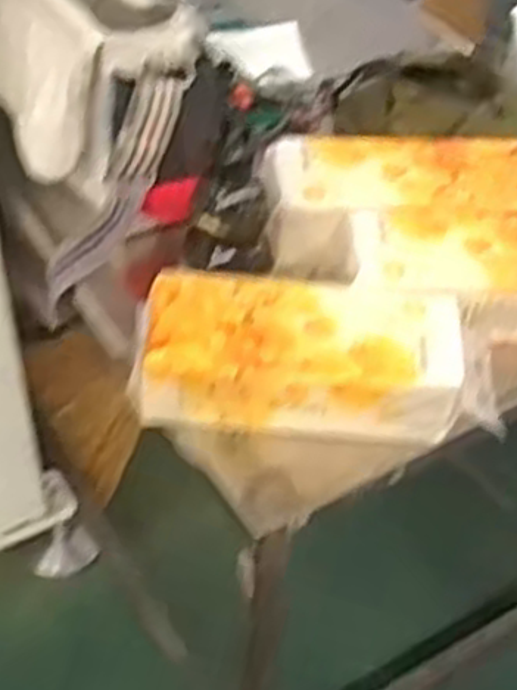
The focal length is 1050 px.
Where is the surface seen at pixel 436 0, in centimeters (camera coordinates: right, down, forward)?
(43.0, -82.8, 252.6)

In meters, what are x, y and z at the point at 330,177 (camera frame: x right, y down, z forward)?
(0.084, -0.194, 1.219)

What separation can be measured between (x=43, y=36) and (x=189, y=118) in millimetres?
173

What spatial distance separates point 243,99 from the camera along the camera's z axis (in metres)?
1.418

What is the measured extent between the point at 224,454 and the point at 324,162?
0.388 m

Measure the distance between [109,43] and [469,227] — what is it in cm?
42.9

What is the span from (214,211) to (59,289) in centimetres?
22.4

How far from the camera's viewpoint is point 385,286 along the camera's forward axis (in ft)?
3.604

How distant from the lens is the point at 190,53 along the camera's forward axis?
3.577ft

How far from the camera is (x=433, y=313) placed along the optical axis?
1.074 metres

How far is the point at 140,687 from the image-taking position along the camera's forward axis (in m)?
1.768

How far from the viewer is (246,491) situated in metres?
1.000

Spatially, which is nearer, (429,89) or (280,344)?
(280,344)

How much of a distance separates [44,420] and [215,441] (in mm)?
1075

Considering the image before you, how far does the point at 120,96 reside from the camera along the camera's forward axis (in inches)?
43.06

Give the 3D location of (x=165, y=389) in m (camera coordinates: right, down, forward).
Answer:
(-0.088, 0.043, 1.012)

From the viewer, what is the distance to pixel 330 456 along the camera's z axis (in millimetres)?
1044

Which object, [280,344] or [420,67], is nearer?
[280,344]

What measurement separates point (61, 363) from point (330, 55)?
30.13 inches

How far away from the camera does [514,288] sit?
1.101m
